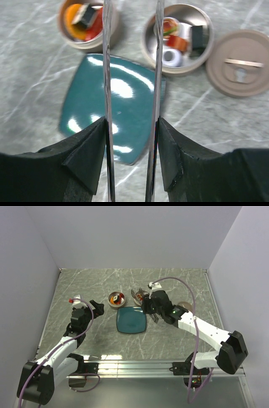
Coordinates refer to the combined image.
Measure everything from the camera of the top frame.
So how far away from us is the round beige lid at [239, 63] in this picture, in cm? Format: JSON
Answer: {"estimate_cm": 25.1}
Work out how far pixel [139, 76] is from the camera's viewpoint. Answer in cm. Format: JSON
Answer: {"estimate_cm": 30.5}
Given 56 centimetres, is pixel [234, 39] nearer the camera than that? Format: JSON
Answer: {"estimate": true}
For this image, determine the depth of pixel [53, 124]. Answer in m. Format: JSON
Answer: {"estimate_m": 0.351}
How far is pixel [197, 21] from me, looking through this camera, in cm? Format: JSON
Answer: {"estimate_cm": 27.6}
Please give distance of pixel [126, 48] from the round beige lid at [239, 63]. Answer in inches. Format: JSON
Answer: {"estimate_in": 8.0}
